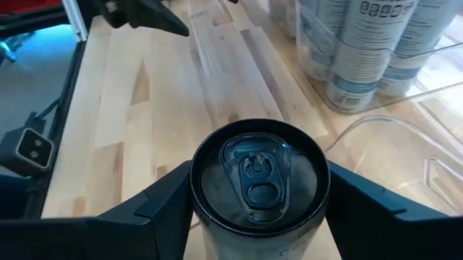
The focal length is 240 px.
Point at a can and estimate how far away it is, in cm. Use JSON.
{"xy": [259, 172], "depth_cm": 9.0}
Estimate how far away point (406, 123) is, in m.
0.295
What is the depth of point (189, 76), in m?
0.399
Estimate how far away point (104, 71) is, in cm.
43.8
